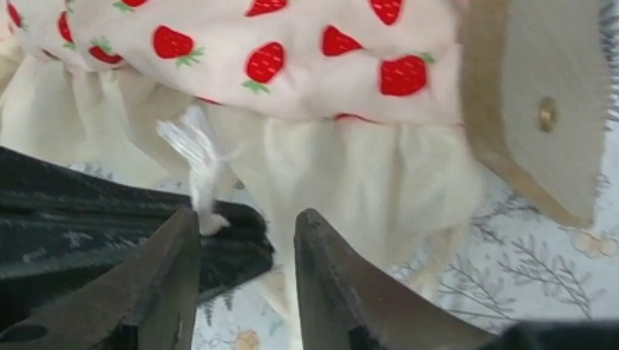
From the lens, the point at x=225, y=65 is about 22 cm away.
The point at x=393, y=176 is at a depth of 21 cm.
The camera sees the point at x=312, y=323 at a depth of 11 cm.
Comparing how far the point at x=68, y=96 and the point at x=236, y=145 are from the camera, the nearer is the point at x=236, y=145.
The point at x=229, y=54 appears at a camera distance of 22 cm.
